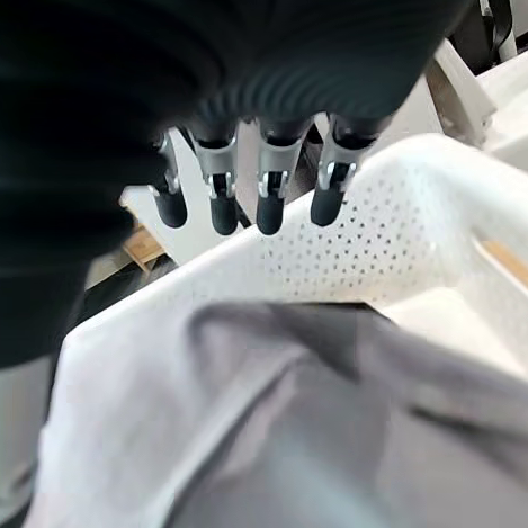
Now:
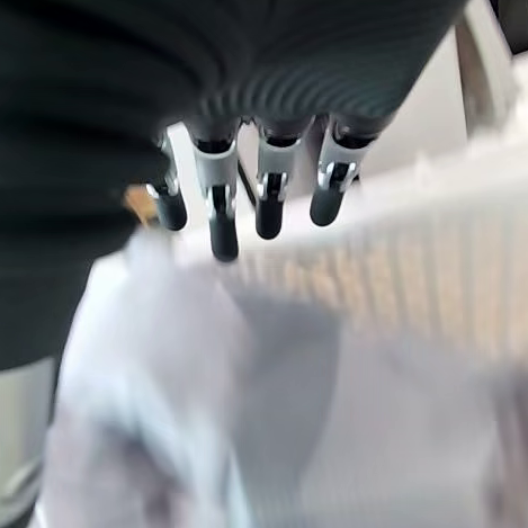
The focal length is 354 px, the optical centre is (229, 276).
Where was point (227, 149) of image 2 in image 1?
on the gripper
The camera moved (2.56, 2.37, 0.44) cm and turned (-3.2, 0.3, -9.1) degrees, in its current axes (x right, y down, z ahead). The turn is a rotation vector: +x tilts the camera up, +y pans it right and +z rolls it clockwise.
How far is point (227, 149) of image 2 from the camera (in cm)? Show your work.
Same point in image 1: it moves with the camera, so can't triangulate
Depth ≈ 12.5 cm
